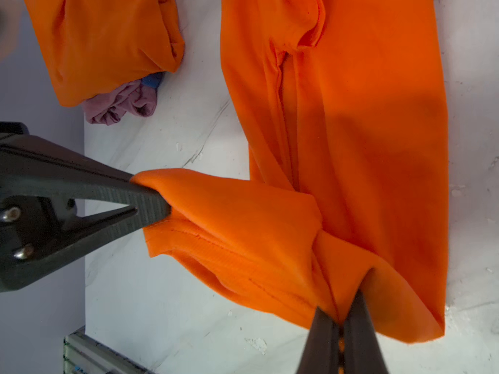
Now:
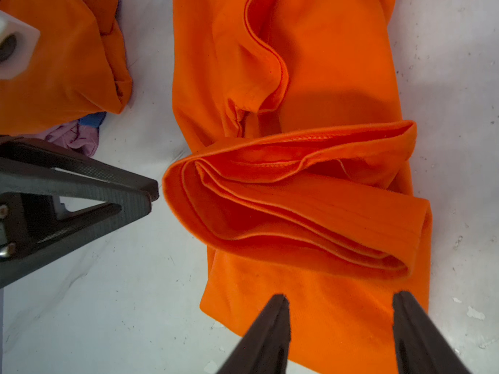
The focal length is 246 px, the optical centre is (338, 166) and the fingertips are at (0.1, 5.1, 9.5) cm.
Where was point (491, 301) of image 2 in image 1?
out of view
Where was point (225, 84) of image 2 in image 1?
[266, 29]
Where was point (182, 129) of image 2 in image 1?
[226, 79]
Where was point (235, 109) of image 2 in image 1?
[275, 52]
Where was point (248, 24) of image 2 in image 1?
out of view
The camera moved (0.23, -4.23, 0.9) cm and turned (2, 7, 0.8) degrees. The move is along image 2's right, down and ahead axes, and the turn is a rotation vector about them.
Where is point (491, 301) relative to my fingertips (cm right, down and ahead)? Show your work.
Match in image 1: out of view, so can't triangulate
Estimated depth ≈ 14.8 cm
Right of the camera ≈ 9.2 cm
Down from the camera ≈ 7.6 cm
From the fingertips = (right, down, depth) − fingertips = (9.2, 7.6, 14.8) − (0.1, 5.1, 9.5) = (9.1, 2.5, 5.3) cm
Between the fingers? no
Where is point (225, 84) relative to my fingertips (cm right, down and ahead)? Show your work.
Match in image 1: (266, 29)
Lens distortion: small, but non-square pixels can throw off triangulation
Estimated depth ≈ 21.0 cm
Right of the camera ≈ -9.7 cm
Down from the camera ≈ -6.5 cm
From the fingertips = (right, down, depth) − fingertips = (-9.7, -6.5, 21.0) − (0.1, 5.1, 9.5) = (-9.8, -11.6, 11.5) cm
Between the fingers? no
